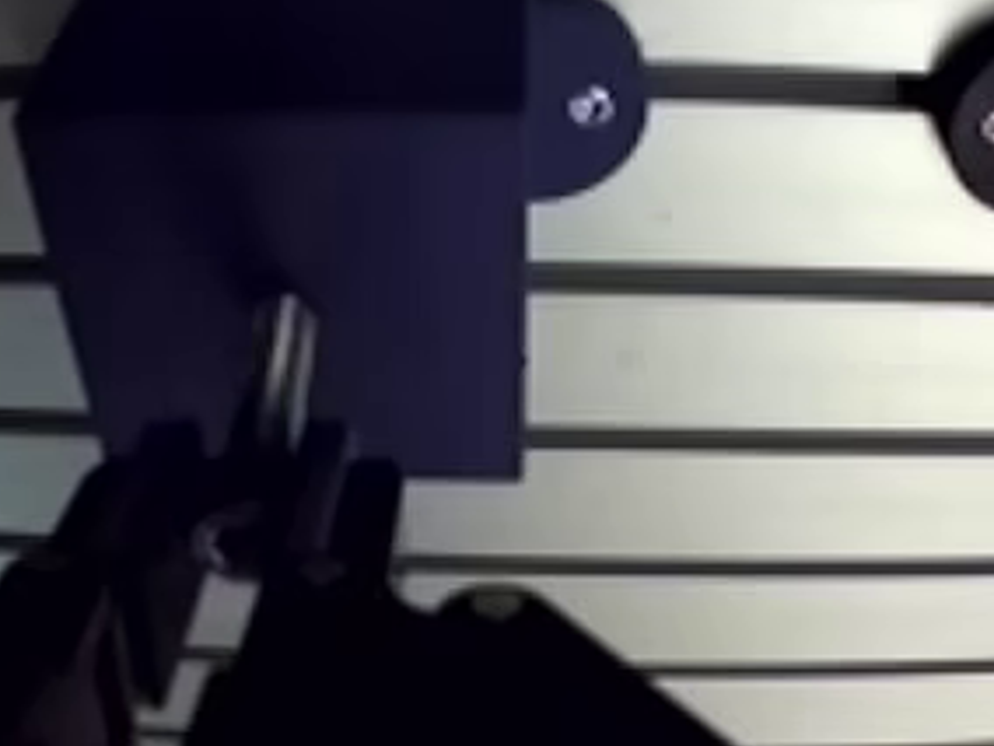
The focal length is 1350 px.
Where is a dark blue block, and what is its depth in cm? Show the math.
Position in the image: (271, 106)
Endpoints: (31, 182), (521, 191)
Apparent size = √((521 − 31)² + (191 − 182)²) = 490 px
Actual size ≈ 7.2 cm
Distance = focal length × actual size / apparent size = 1350 × 7.2 / 490 = 19.8 cm
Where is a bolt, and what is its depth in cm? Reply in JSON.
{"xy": [589, 106], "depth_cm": 24.9}
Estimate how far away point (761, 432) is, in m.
0.326
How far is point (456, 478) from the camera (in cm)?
22.8
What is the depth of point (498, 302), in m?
0.203
